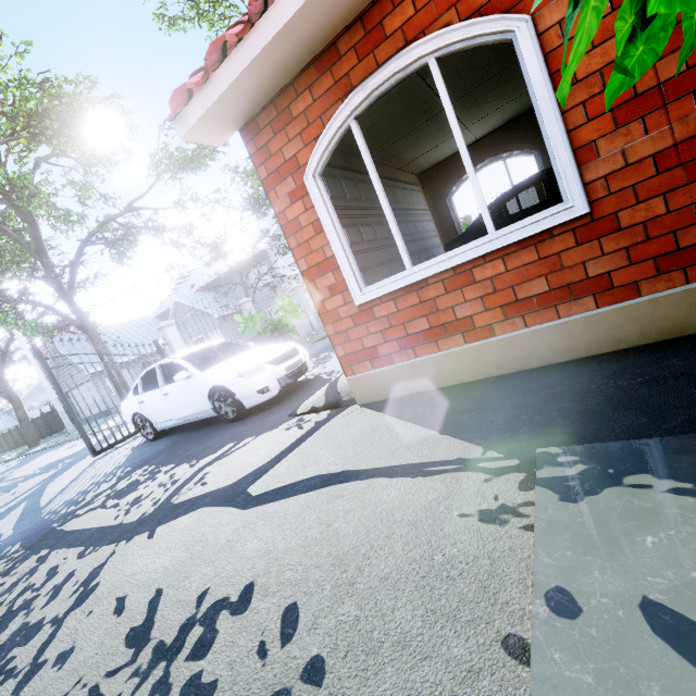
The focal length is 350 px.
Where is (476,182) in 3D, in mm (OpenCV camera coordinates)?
(1002, -1290, 2707)

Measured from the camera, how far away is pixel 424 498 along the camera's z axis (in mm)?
1897

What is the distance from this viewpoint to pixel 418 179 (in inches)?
323

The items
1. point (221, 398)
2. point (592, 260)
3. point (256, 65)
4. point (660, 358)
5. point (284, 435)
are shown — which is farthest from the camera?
point (221, 398)

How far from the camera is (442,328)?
3.20m

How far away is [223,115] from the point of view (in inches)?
126

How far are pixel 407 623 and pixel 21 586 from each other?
11.8ft

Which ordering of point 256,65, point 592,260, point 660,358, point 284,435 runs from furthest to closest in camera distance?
point 284,435 → point 256,65 → point 592,260 → point 660,358

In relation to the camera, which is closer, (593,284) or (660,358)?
(660,358)

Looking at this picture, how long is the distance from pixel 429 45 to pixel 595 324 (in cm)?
241

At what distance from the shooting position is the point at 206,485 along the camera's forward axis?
347 centimetres

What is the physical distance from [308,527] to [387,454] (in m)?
0.77

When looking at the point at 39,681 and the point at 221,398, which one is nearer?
the point at 39,681

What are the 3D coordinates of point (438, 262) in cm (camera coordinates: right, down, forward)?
(78, -73, 300)

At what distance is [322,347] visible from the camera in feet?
36.5

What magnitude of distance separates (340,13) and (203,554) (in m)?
3.98

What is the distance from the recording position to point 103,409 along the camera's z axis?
25.1 metres

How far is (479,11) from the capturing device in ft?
7.77

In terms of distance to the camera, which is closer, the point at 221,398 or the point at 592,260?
the point at 592,260

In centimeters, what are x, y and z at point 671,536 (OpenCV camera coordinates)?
(95, 56, 103)

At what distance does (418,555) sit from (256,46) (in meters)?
3.55

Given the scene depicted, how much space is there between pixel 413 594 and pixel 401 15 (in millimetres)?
3642

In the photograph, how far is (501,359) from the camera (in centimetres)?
304
